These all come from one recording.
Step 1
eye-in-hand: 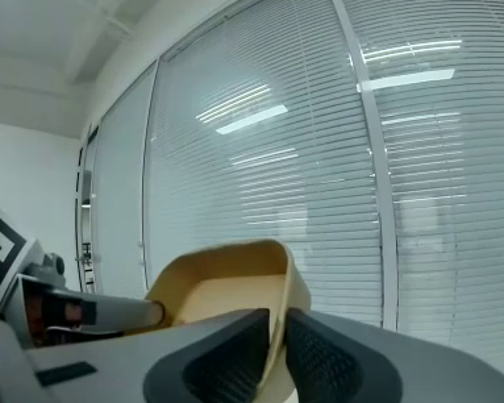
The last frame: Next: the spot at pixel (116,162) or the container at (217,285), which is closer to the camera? The container at (217,285)
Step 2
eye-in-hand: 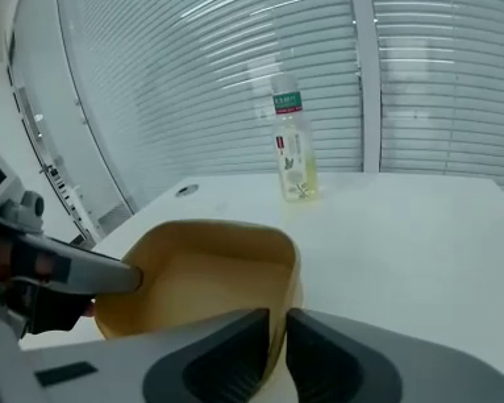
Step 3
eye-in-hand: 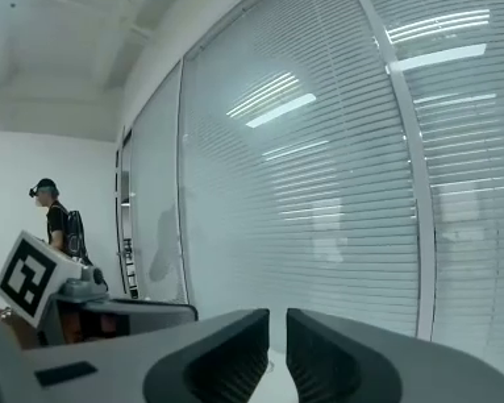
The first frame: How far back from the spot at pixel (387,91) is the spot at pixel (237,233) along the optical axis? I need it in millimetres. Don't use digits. Two hundred thirty-five millimetres
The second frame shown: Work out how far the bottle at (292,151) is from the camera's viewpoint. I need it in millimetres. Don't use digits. Two hundred eighty-one millimetres
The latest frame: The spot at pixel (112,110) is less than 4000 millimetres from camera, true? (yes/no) Yes
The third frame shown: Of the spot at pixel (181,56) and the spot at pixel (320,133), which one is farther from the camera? The spot at pixel (181,56)
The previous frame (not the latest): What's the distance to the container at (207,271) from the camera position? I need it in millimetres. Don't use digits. One hundred eighty-three millimetres
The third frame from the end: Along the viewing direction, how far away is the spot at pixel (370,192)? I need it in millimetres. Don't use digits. Four hundred thirty-three millimetres
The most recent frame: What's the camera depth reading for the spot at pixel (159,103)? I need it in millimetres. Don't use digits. One thousand four hundred sixty-six millimetres
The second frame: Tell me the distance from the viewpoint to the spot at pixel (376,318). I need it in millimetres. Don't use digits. One hundred thirty-six millimetres
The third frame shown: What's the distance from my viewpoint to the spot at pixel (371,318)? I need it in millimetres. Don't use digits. Four hundred five millimetres
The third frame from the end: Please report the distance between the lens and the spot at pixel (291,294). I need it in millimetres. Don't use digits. One hundred six millimetres
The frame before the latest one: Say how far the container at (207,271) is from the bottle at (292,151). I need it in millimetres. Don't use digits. One hundred ninety-eight millimetres
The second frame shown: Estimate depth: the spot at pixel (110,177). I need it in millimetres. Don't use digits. Eight hundred eighty-nine millimetres
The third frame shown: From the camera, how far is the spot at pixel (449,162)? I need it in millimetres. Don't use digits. Three hundred one millimetres
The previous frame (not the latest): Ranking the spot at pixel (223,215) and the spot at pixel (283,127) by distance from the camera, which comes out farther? The spot at pixel (223,215)
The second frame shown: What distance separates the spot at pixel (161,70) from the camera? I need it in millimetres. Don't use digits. Four hundred ninety millimetres
